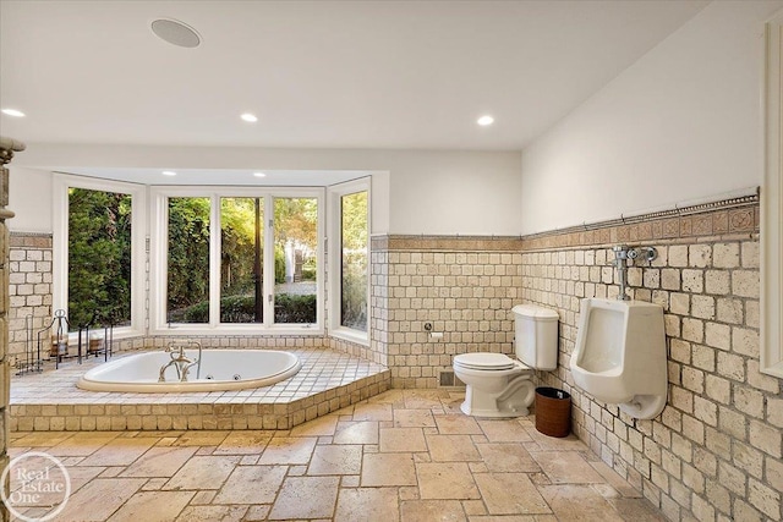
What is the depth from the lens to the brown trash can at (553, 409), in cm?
273.8
